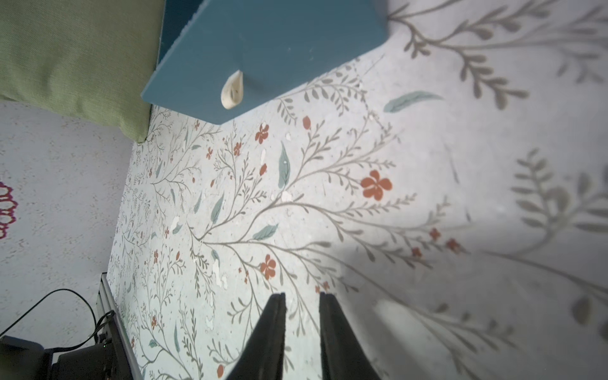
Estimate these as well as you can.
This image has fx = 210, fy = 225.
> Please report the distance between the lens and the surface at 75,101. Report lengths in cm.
38.6 cm
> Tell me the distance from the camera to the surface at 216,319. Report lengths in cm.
17.7 cm
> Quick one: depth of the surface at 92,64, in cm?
38.6 cm
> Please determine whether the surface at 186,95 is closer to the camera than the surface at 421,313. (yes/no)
No
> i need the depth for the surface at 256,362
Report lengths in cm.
6.0 cm
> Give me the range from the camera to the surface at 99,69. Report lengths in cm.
39.3 cm
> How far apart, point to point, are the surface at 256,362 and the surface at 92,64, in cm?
55.3 cm
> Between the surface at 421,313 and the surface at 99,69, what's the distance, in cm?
57.9 cm
